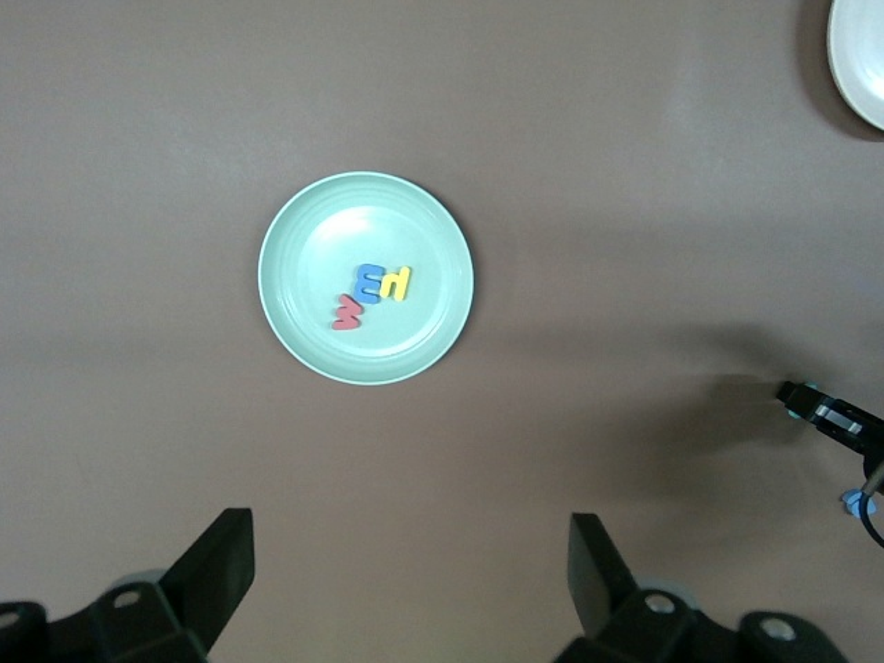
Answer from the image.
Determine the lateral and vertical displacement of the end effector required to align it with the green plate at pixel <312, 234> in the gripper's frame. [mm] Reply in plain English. The sideways and vertical offset from the gripper's axis to the green plate at pixel <312, 234> is 116 mm to the left and 129 mm up.
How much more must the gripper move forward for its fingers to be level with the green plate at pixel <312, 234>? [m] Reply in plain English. The forward distance from the fingertips along the gripper's pointing direction to the green plate at pixel <312, 234> is 0.353 m.
